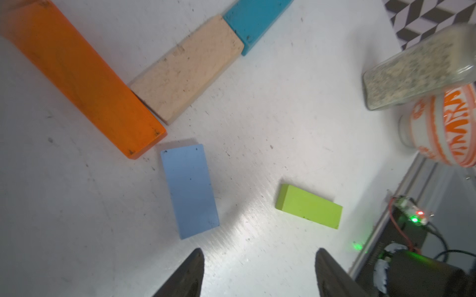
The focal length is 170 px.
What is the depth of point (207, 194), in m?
0.13
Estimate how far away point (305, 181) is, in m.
0.17
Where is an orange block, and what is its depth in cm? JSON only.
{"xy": [82, 77], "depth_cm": 9.4}
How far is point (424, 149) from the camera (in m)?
0.22
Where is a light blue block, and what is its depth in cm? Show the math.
Pixel: (190, 191)
Edge pixels: (169, 192), (210, 183)
Size in pixels = √((210 - 169)² + (192 - 183)²) = 42 px
Physical size ≈ 2.9 cm
Distance = focal length · physical size / size in pixels = 170 · 2.9 / 42 = 11.7 cm
